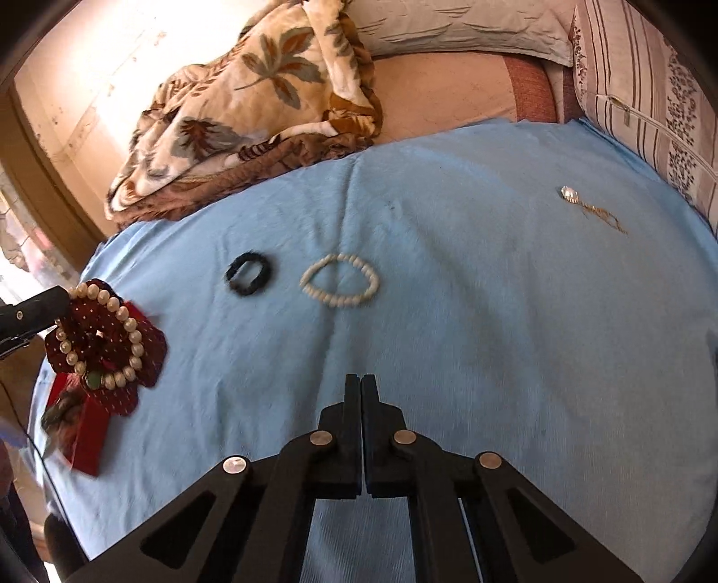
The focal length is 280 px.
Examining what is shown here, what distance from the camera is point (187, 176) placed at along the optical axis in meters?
0.427

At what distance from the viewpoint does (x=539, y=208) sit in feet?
0.655

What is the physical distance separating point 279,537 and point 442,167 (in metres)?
0.344

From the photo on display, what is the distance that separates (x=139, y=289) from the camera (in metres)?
0.361

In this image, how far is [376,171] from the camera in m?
0.319

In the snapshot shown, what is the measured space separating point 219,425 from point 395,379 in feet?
0.437

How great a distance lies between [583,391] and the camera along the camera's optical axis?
11.1 centimetres

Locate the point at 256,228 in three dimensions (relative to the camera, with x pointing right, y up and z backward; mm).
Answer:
(-125, 105, -326)

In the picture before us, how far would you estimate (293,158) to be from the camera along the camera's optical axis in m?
0.414

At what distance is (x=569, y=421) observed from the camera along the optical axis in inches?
4.19

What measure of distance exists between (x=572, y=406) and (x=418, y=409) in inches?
3.62

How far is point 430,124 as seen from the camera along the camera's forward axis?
376mm

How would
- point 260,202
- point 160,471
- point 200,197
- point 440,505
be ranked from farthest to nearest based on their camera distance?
1. point 200,197
2. point 260,202
3. point 160,471
4. point 440,505

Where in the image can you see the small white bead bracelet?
(340, 286)

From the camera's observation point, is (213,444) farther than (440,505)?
Yes

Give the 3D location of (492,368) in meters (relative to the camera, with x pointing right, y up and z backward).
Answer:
(0.080, -0.034, -0.142)

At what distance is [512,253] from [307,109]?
1.279 ft

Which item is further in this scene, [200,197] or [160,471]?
[200,197]
